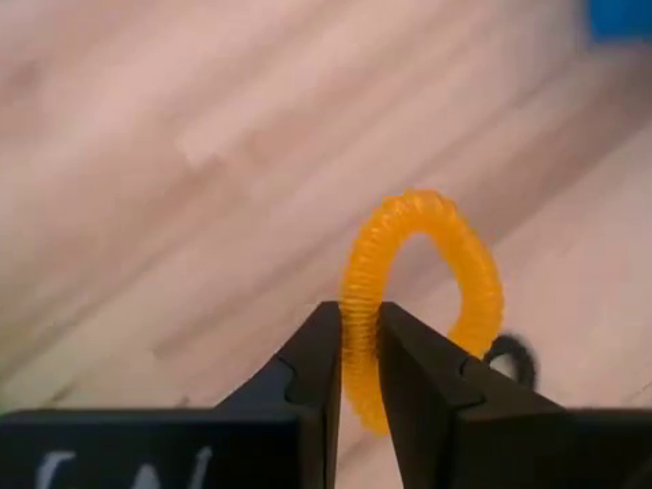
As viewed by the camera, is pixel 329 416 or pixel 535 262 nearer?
pixel 329 416

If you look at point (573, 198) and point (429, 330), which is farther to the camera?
point (573, 198)

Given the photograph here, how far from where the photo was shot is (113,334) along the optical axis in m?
0.207

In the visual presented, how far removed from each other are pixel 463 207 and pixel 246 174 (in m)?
0.110

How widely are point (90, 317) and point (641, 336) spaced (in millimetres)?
274

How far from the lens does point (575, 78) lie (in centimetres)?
23.2

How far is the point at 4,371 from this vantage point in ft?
0.666

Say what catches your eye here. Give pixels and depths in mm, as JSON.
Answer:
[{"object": "orange spring keychain", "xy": [421, 295], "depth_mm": 217}]

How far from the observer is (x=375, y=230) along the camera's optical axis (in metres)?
0.103

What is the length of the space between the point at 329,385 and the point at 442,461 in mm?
20

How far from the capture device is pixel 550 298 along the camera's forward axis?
0.727 feet

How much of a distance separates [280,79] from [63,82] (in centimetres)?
10.8

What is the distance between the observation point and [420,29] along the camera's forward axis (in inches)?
9.02

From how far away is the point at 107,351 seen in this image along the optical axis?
207 millimetres

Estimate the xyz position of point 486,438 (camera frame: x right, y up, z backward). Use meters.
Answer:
(0.018, -0.022, -0.050)

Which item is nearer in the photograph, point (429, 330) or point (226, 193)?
point (429, 330)

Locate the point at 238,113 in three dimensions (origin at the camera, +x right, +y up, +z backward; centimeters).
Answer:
(-4.4, 6.5, -21.9)

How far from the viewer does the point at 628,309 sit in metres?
0.224
